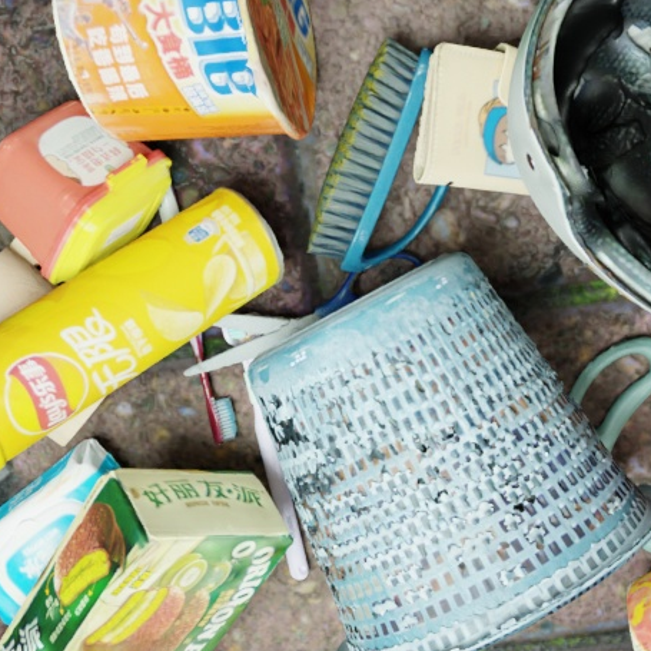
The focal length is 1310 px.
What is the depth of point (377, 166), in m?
0.78
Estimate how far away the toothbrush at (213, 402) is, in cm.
85.7
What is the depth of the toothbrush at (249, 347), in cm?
88.6
